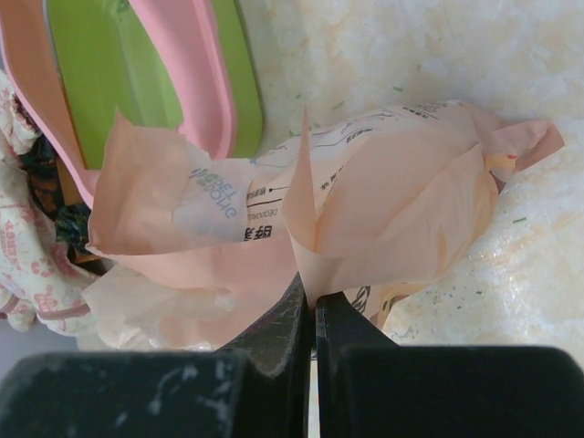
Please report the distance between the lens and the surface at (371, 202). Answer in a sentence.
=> The camera sees the surface at (371, 202) at a depth of 160mm.
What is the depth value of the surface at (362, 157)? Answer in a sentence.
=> In camera coordinates, the surface at (362, 157) has a depth of 174mm.
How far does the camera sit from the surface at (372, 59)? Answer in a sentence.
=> The surface at (372, 59) is at a depth of 362mm.
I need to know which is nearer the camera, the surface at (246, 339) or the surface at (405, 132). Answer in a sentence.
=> Between the surface at (246, 339) and the surface at (405, 132), the one more in the foreground is the surface at (246, 339).
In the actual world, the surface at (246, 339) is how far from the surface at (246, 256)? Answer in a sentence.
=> Going straight from the surface at (246, 339) to the surface at (246, 256) covers 108mm.
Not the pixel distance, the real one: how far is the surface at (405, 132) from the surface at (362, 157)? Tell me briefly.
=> Straight-line distance, the surface at (405, 132) to the surface at (362, 157): 37mm.
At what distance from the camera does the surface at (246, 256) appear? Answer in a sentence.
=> The image puts the surface at (246, 256) at a depth of 191mm.
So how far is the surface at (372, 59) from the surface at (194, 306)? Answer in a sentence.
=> The Euclidean distance from the surface at (372, 59) to the surface at (194, 306) measures 282mm.
